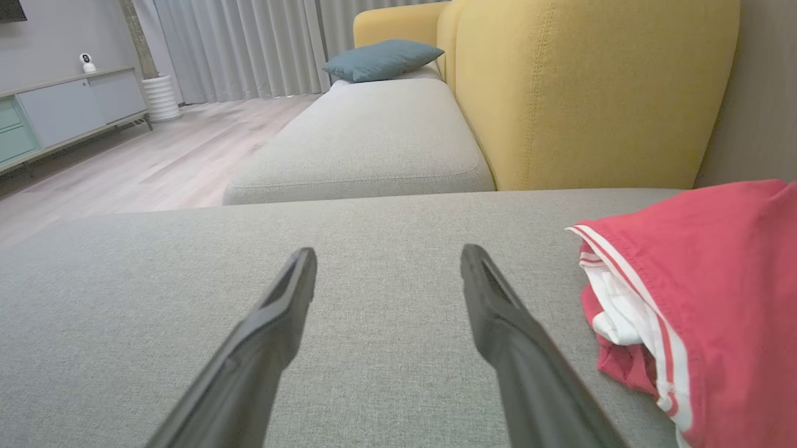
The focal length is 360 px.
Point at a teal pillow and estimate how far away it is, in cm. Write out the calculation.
Position in the image: (378, 62)
Edges: (331, 74), (435, 46)
Size in pixels = √((435 − 331)² + (74 − 46)²) = 108 px
Physical size ≈ 52.8 cm
Depth = focal length × physical size ÷ size in pixels = 360 × 52.8 ÷ 108 = 176.0 cm
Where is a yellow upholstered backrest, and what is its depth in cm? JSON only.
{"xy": [595, 41], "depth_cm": 48.8}
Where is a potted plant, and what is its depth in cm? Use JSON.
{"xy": [158, 84], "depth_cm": 301.3}
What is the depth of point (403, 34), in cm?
261.4
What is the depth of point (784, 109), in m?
0.439
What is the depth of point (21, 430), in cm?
24.2
